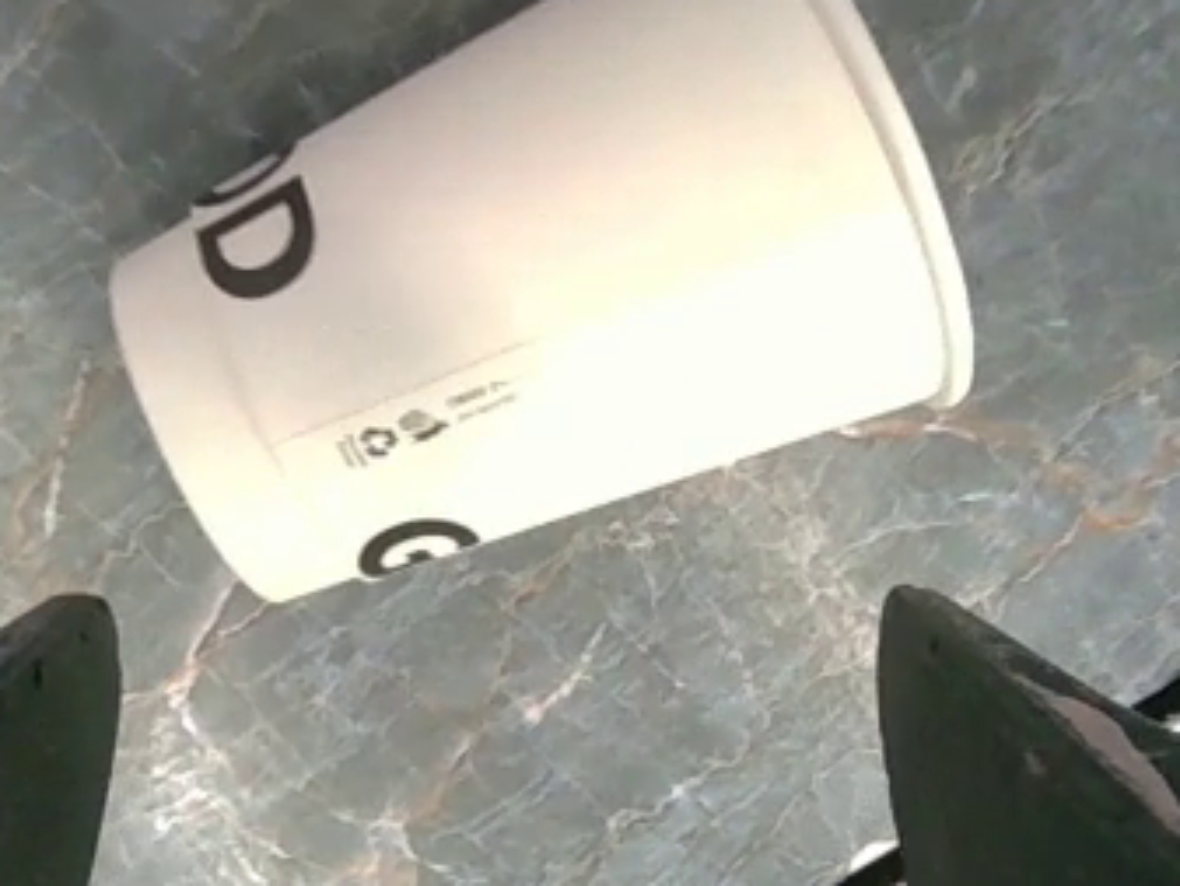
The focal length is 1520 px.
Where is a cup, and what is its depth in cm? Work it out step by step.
Location: (582, 278)
Opposite edges: (159, 437), (904, 111)
Size in the image = sqrt((904 - 159)^2 + (437 - 111)^2) = 813 px
True size: about 11.4 cm
Distance = focal length * true size / size in the image = 1520 * 11.4 / 813 = 21.3 cm
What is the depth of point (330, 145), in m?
0.23
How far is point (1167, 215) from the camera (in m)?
0.30
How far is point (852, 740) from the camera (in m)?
0.31
